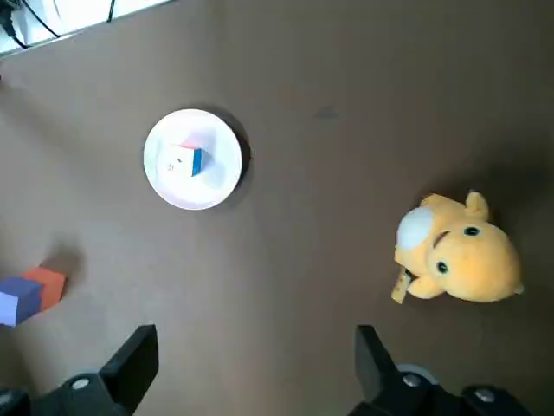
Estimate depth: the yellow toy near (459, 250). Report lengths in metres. Roughly 0.429 m.
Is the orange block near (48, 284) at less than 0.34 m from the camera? nope
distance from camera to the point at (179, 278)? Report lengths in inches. Close to 26.6 in.
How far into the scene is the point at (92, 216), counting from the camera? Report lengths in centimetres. Looks like 66.3 cm.
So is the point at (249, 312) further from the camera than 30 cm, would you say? yep
